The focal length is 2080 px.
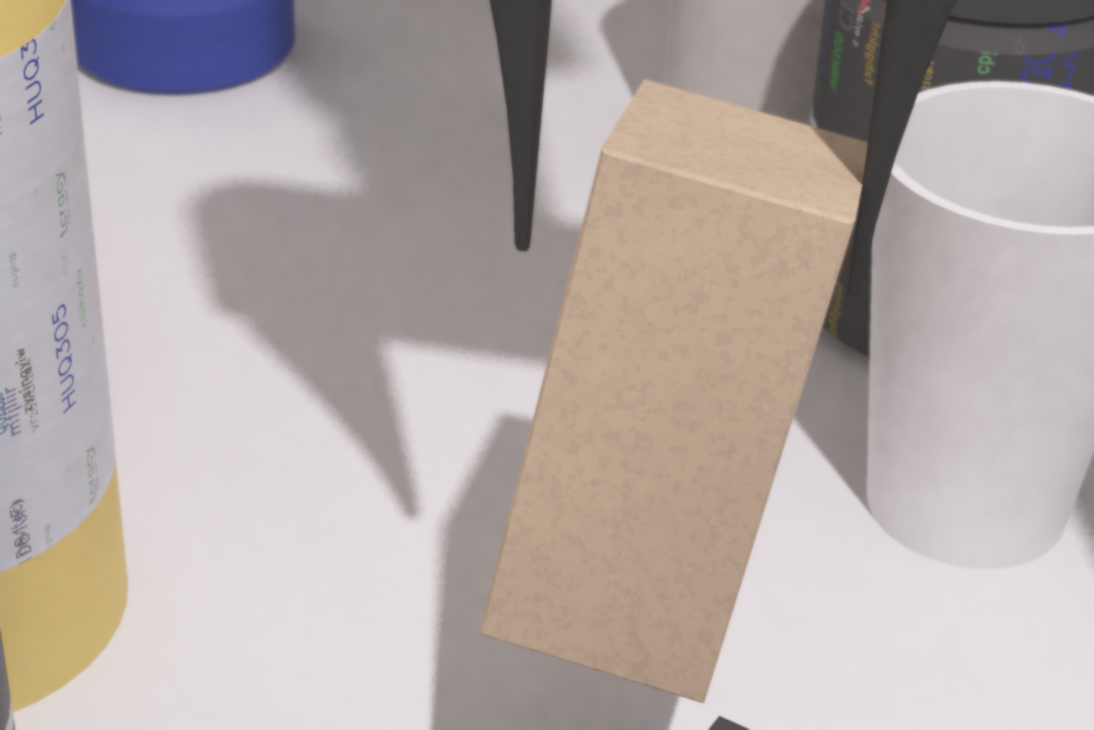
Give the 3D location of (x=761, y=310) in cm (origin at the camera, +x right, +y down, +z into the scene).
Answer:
(3.9, -1.0, 37.5)

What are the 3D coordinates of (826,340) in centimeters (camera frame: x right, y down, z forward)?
(8.1, -0.7, 59.8)

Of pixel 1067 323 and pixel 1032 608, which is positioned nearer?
pixel 1067 323

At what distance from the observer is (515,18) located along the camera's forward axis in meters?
0.382

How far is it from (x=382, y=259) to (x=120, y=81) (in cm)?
14.0

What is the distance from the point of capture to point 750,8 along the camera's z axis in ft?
2.058

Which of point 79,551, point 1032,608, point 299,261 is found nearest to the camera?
point 79,551

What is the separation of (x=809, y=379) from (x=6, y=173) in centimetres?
25.9

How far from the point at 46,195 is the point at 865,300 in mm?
251

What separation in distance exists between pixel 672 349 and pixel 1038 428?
141mm

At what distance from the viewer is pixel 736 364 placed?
0.380 meters

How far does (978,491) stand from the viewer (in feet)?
1.638

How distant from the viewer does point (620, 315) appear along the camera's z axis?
0.381 meters

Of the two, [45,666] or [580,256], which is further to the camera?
[45,666]

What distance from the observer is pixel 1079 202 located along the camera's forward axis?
0.512 metres

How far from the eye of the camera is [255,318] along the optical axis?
1.957ft

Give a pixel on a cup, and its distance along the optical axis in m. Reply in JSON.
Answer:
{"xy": [984, 324], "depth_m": 0.468}

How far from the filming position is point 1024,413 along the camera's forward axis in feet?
1.582
